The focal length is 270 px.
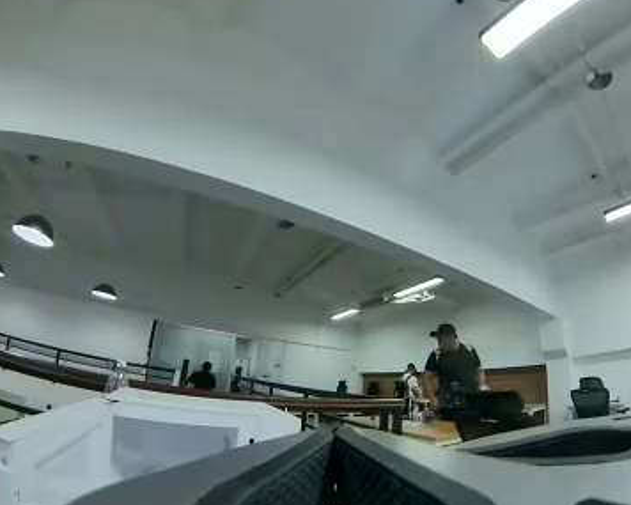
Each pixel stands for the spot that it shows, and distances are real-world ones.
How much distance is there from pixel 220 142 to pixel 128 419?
5.379 feet

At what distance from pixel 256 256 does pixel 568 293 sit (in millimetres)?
5484

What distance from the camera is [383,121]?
8.532 feet

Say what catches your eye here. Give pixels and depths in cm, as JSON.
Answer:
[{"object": "microwave", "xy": [128, 445], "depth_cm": 47.2}]

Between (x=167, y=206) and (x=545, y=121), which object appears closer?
(x=545, y=121)

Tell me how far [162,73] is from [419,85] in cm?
220.3

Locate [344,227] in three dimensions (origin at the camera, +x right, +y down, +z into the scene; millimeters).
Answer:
(207, -179, 1904)

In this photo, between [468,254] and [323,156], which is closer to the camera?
[323,156]

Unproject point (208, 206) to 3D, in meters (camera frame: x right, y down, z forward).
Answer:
(-1.602, -0.715, 3.912)

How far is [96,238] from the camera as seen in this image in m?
4.726

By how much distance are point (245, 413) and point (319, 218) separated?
144.4cm

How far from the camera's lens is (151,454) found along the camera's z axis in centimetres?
49.3

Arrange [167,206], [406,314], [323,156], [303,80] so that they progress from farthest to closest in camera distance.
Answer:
[406,314] > [167,206] > [303,80] > [323,156]

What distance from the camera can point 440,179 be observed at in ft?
8.947

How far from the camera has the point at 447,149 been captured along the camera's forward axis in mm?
2871

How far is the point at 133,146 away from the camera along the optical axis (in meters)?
1.402

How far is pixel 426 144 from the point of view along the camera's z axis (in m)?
2.833

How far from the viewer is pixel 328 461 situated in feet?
0.281
